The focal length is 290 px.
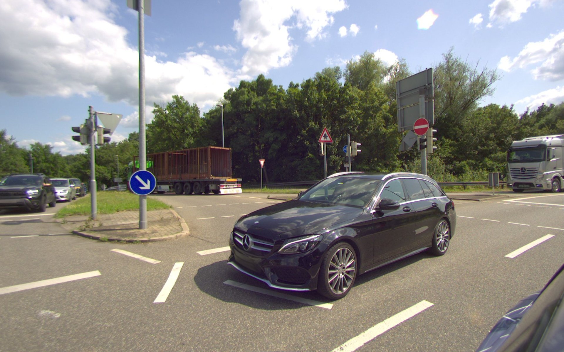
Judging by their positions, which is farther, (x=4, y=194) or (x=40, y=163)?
(x=40, y=163)

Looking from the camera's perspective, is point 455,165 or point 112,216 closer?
point 112,216

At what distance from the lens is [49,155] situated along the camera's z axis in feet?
256

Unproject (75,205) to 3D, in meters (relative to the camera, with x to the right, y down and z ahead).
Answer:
(-8.94, 1.38, 12.88)

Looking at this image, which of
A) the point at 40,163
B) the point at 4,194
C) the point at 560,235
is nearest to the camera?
the point at 560,235

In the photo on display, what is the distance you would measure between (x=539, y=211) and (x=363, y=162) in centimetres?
2564

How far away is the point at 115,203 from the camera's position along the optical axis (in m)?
12.7

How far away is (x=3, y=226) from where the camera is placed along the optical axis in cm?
847

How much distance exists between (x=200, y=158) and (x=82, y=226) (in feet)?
67.4

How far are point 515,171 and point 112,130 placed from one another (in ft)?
83.6

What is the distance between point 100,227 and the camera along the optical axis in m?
7.56

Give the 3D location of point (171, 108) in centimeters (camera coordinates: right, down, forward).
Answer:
(-1282, -735, 3486)

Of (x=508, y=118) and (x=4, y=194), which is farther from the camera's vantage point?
(x=508, y=118)

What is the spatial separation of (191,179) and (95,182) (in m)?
15.5

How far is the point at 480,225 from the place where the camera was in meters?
7.78

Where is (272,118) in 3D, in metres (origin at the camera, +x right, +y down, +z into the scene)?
(-0.65, -5.66, 31.35)

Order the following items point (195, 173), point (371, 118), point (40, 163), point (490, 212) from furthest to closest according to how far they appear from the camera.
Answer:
point (40, 163) → point (371, 118) → point (195, 173) → point (490, 212)

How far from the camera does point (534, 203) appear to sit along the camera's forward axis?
1251 centimetres

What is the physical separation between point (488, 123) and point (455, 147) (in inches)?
258

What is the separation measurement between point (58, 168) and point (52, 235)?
89304 mm

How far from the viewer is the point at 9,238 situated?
6.82 metres

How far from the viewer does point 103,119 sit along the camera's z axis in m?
9.67

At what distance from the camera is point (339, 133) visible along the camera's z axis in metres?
30.9
